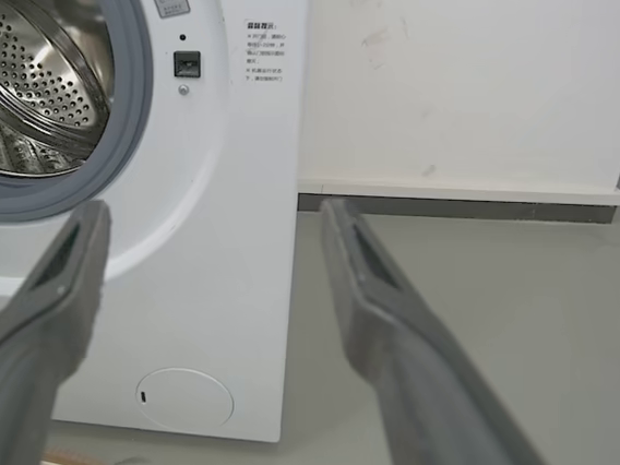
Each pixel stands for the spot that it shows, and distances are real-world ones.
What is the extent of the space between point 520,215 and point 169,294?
87.2 centimetres

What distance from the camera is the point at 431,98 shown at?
3.451ft

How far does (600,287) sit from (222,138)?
0.826 meters

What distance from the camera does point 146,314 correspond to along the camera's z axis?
1.796 feet

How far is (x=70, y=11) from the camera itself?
2.415 ft

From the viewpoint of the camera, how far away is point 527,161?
113.4cm

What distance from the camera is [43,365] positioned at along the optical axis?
77mm

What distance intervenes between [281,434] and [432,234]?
594 mm

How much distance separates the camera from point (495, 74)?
40.73 inches

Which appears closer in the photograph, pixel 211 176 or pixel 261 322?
pixel 211 176

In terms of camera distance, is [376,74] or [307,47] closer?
[307,47]

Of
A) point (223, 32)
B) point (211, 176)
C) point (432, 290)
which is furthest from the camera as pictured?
point (432, 290)

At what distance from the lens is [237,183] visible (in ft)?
1.532

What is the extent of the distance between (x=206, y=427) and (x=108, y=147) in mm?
365

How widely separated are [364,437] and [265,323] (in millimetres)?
260

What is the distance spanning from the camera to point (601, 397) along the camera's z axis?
82.3cm

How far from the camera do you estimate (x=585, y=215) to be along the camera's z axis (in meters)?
1.205

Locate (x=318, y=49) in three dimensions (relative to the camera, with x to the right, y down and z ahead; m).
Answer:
(0.013, -0.335, 0.987)

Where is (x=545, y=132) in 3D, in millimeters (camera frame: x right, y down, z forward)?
(434, -191, 1101)

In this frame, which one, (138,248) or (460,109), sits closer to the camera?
(138,248)

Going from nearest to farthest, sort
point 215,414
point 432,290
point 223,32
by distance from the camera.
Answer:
point 223,32
point 215,414
point 432,290

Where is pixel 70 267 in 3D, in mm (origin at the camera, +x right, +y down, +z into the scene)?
(-41, 6, 88)

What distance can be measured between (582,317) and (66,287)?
3.278 feet
